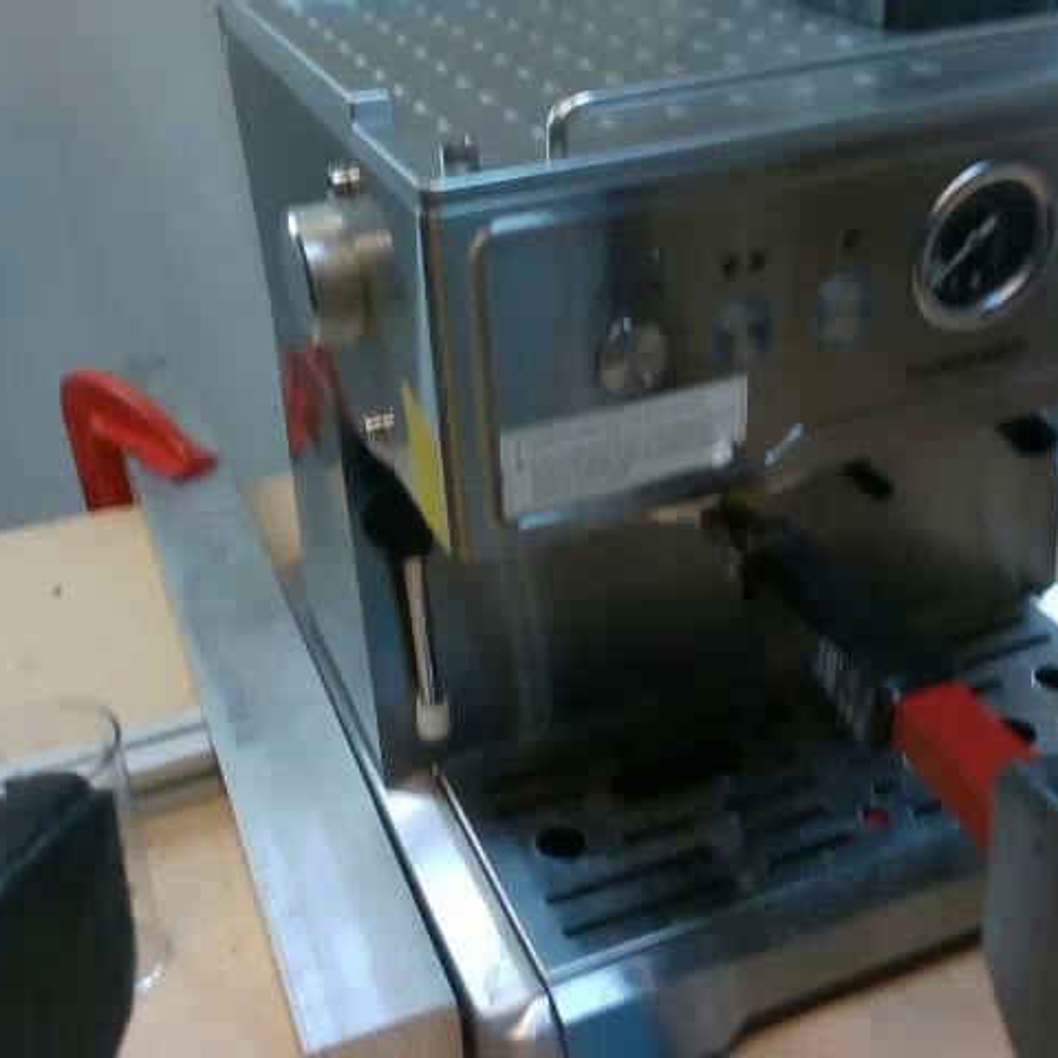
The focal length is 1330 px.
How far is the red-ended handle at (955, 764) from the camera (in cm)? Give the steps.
Actual span ≈ 2.2 cm
Edges: (930, 786), (1001, 726)
Apparent span = sqrt((1001 - 930)^2 + (786 - 726)^2) = 93 px
Depth = focal length * actual span / apparent span = 1330 * 2.2 / 93 = 31.5 cm
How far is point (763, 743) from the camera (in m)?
0.523
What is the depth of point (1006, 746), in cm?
32.2
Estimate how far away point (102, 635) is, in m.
0.694
